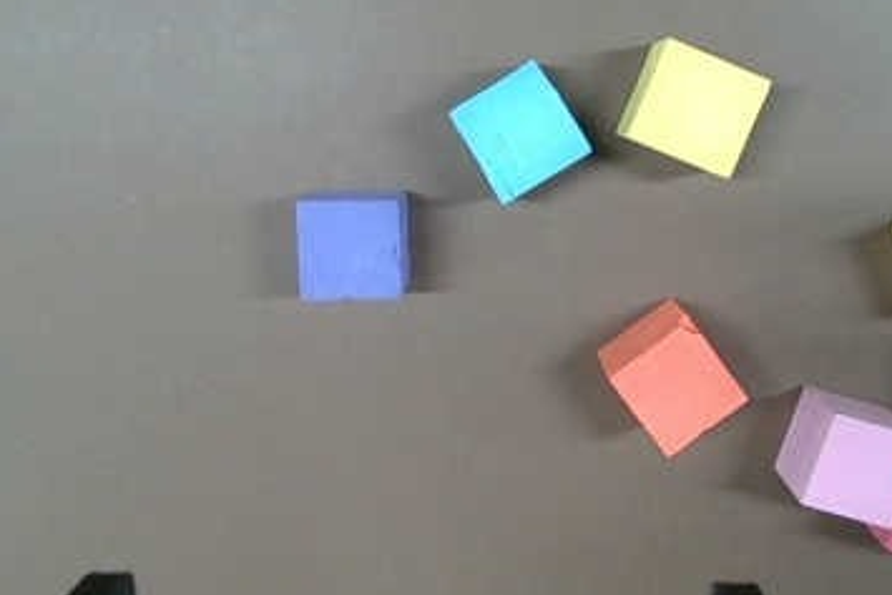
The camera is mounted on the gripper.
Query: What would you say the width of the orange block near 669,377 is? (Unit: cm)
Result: Close to 5.9 centimeters.
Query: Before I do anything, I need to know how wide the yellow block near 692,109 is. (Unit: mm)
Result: My estimate is 68 millimeters.
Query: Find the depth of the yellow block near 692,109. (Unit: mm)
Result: Its depth is about 548 millimeters.
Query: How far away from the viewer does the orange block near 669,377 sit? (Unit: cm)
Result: 57.0 centimeters.
